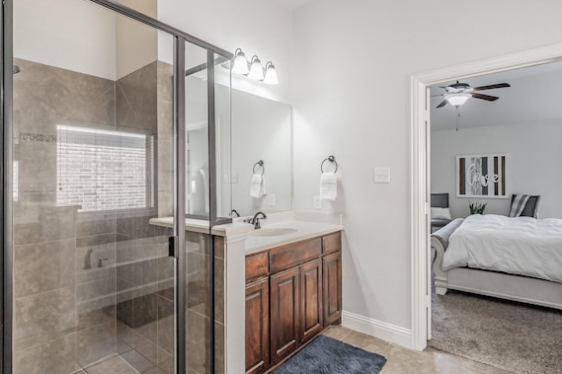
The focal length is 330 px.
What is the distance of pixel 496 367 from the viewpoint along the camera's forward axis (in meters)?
2.19

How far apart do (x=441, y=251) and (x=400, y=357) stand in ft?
5.80

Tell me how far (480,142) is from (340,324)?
5479 mm

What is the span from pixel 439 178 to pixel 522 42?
17.7 ft

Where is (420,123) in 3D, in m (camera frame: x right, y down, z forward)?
(1.02, -0.46, 2.40)

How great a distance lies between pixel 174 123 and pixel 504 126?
22.0 feet

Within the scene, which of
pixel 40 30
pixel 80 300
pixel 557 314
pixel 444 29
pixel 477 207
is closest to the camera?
pixel 40 30

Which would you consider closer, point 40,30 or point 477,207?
point 40,30

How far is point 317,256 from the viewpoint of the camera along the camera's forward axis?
8.31 ft

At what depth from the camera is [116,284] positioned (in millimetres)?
1777

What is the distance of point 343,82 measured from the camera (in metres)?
2.82

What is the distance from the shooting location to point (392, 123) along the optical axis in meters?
2.54

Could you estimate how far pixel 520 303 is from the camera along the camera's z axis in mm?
3279

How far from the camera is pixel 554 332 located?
106 inches

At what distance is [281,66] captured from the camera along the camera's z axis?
308 cm

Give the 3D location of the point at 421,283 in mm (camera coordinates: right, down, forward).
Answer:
(1035, 716, 2415)

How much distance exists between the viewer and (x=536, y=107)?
17.9 feet

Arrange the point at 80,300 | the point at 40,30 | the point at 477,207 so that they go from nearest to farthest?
the point at 40,30, the point at 80,300, the point at 477,207

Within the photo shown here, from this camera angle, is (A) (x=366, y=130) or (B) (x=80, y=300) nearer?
(B) (x=80, y=300)

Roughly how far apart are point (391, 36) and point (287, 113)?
1106mm

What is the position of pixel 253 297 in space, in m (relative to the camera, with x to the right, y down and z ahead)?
(-0.17, 0.67, 1.97)

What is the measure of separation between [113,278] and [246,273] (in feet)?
2.41

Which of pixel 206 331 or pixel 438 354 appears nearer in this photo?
pixel 206 331
